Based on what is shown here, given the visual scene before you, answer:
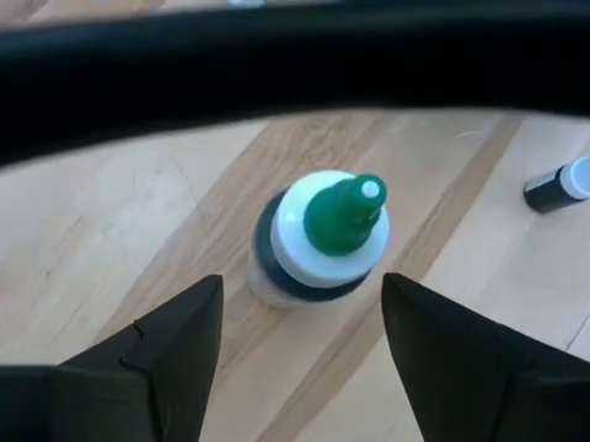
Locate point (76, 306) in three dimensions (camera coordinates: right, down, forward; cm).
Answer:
(-9.8, 3.9, 17.2)

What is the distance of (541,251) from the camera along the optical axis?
20.7 cm

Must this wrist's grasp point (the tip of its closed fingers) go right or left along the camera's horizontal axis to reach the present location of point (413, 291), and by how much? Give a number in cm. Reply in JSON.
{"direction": "right", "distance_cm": 2.4}

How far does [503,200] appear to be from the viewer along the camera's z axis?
0.21m

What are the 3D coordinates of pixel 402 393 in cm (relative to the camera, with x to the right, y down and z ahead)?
(4.8, 7.8, 18.2)

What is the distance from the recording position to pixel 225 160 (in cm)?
19.6

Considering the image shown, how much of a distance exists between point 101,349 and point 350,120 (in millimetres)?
174

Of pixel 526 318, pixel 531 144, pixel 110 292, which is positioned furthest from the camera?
pixel 531 144

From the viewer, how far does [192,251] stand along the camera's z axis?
0.18 meters

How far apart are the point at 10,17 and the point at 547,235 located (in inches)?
11.80

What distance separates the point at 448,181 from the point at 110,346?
0.19 m

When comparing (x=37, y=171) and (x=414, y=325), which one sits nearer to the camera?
(x=414, y=325)

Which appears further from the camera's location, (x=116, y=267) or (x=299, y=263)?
(x=116, y=267)

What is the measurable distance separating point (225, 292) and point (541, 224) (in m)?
0.16

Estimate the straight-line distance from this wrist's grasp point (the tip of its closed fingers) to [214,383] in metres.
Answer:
0.09

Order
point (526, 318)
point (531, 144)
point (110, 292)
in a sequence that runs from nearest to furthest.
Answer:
point (110, 292) → point (526, 318) → point (531, 144)

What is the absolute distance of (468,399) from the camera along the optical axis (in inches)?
2.72

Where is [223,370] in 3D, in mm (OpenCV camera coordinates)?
(-32, 67, 175)

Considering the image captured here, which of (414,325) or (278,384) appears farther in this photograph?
(278,384)

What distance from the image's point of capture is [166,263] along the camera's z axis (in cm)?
18.2

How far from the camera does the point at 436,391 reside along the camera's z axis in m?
0.08

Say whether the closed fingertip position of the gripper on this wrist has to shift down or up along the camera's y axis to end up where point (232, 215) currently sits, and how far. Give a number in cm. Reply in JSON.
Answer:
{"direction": "up", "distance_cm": 2.3}

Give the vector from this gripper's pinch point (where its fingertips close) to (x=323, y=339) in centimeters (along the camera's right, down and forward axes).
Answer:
(1.0, 3.4, 7.3)

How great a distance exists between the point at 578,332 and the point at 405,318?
159mm

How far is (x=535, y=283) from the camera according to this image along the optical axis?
0.20 meters

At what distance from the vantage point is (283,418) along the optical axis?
174 millimetres

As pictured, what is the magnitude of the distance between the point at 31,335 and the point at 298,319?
4.69 inches
